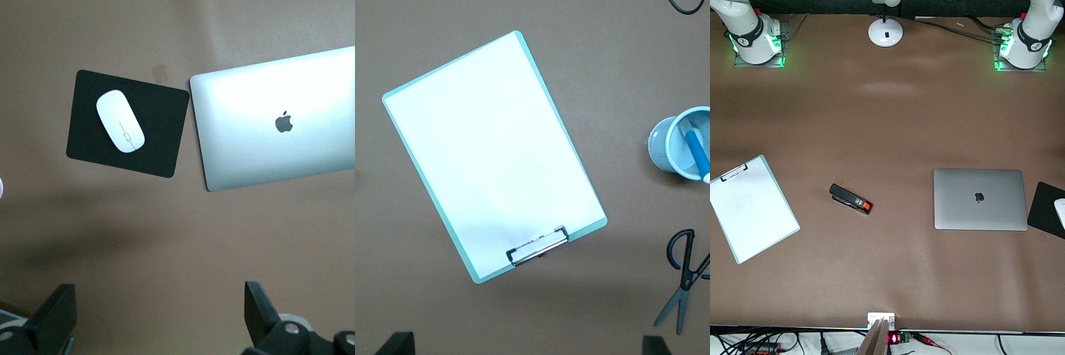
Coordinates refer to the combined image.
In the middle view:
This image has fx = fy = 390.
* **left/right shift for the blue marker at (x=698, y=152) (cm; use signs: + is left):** -19.2
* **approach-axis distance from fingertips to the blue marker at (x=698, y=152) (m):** 0.334
